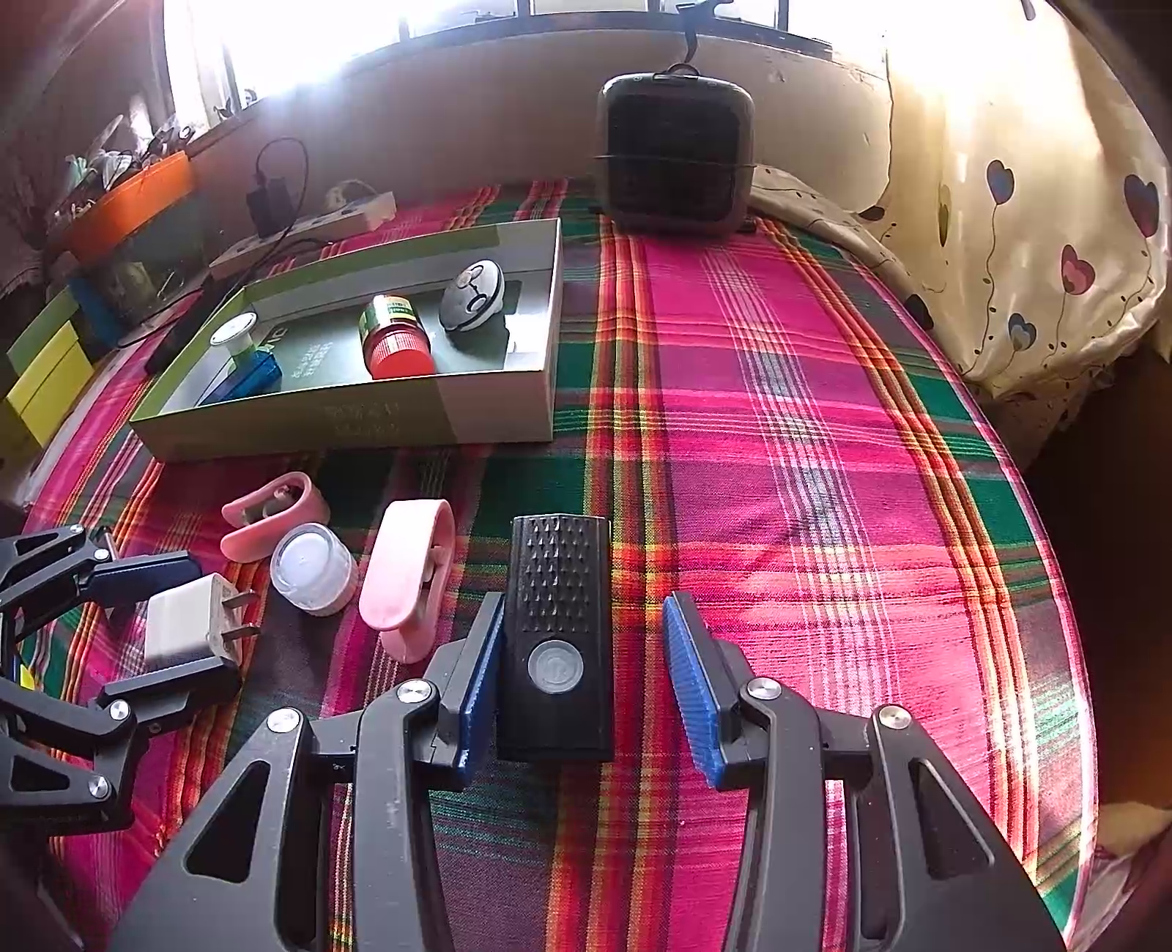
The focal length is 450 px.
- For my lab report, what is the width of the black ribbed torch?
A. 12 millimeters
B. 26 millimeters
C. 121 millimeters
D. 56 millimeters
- B
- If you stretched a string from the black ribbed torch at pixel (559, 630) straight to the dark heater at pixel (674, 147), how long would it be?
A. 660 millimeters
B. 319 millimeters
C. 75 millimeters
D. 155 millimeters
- B
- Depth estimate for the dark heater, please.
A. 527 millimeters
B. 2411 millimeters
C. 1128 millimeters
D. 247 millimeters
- D
